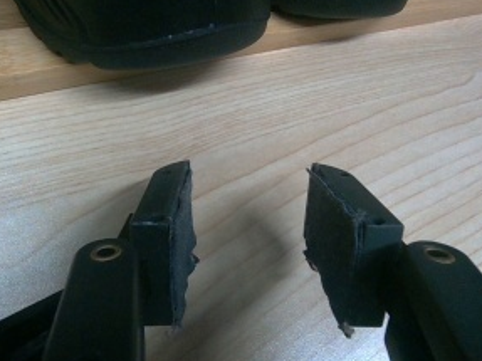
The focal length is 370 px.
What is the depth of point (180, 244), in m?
0.076
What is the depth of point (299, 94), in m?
0.150
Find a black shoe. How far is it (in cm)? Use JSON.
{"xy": [113, 24], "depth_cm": 9.5}
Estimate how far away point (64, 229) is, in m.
0.102
